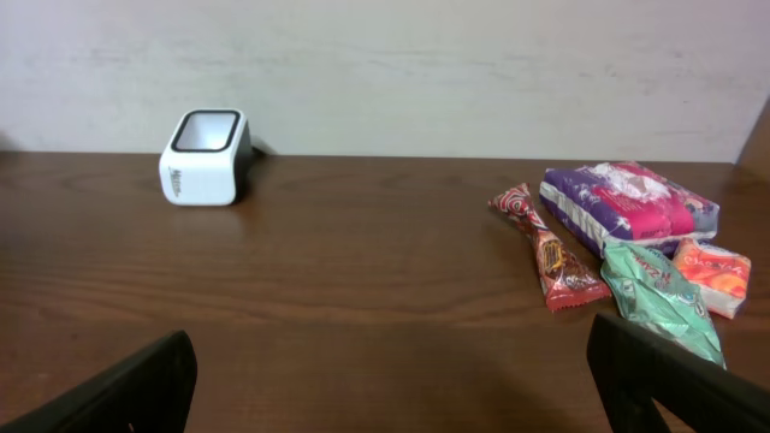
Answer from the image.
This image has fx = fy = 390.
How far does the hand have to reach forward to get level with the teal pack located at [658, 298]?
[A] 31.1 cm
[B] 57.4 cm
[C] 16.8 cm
C
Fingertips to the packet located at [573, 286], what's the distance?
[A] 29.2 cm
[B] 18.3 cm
A
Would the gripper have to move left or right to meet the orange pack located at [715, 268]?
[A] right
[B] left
A
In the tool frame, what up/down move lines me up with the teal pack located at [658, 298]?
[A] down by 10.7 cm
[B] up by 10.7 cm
A
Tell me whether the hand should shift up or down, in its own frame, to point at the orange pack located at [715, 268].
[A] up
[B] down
B
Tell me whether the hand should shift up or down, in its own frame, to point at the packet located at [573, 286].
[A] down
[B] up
A
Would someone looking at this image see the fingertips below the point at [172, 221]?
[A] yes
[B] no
A
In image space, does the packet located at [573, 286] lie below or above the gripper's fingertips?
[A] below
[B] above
B
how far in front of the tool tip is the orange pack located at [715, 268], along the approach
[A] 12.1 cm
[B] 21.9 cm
B
